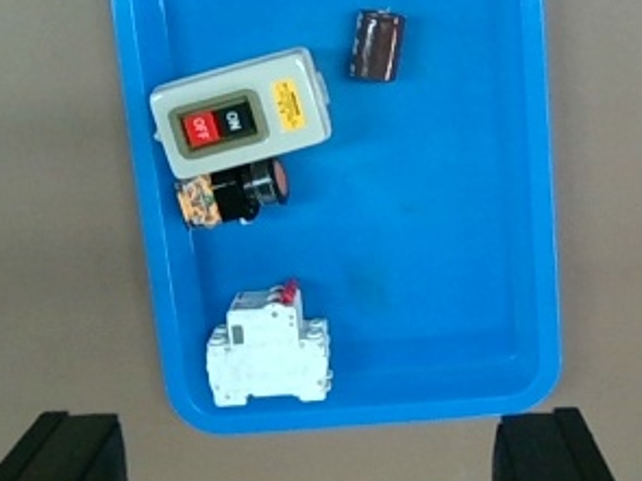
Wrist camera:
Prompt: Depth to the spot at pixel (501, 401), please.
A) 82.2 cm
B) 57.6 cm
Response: B) 57.6 cm

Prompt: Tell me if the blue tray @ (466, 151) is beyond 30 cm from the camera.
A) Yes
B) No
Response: A) Yes

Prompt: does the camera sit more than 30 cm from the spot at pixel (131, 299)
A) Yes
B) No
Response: A) Yes

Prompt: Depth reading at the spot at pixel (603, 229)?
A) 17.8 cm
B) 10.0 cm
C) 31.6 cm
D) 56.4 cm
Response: D) 56.4 cm

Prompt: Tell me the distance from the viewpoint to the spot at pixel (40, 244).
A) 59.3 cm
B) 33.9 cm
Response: A) 59.3 cm

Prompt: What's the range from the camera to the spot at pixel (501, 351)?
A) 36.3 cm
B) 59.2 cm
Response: B) 59.2 cm

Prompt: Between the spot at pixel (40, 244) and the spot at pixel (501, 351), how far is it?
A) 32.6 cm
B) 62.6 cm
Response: A) 32.6 cm

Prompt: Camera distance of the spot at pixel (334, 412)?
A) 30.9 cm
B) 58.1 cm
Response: B) 58.1 cm

